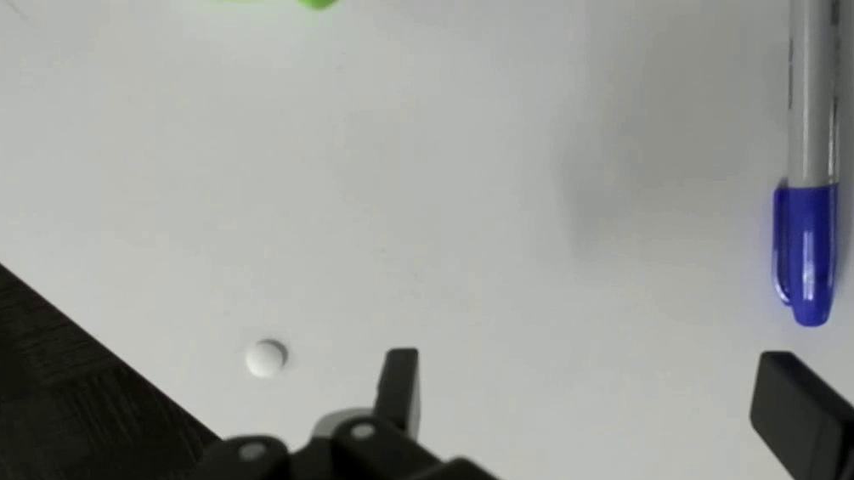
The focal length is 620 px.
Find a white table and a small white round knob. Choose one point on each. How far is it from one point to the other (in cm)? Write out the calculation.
White table: pixel (469, 212), depth ≈ 21.7 cm
Small white round knob: pixel (265, 358), depth ≈ 21.9 cm
Offset in the image plane ≈ 8.8 cm
Depth offset = 21.9 - 21.7 = 0.2 cm
Straight-line distance = sqrt(offset in the image plane^2 + depth offset^2) = sqrt(8.8^2 + 0.2^2) = 8.8 cm
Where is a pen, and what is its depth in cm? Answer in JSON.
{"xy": [811, 170], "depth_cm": 21.4}
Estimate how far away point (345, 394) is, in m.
0.228
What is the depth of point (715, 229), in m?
0.230
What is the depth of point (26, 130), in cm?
19.4
